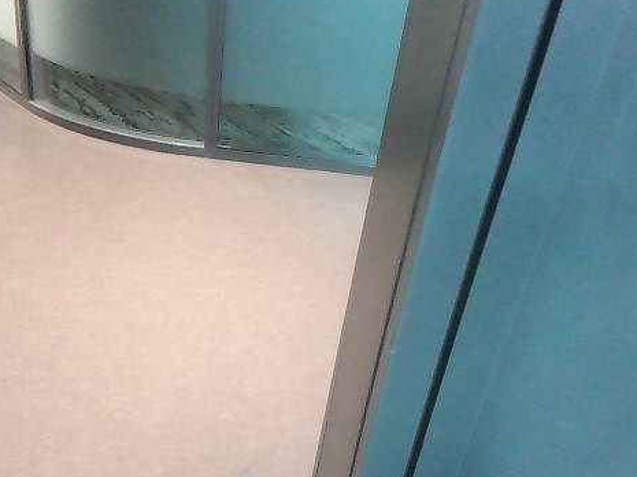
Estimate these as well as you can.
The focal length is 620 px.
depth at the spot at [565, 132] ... 0.8 feet.
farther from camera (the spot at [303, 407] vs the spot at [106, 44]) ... The spot at [106, 44].
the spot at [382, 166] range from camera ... 1.0 feet.
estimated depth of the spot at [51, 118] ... 9.0 feet.
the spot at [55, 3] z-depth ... 8.5 feet.
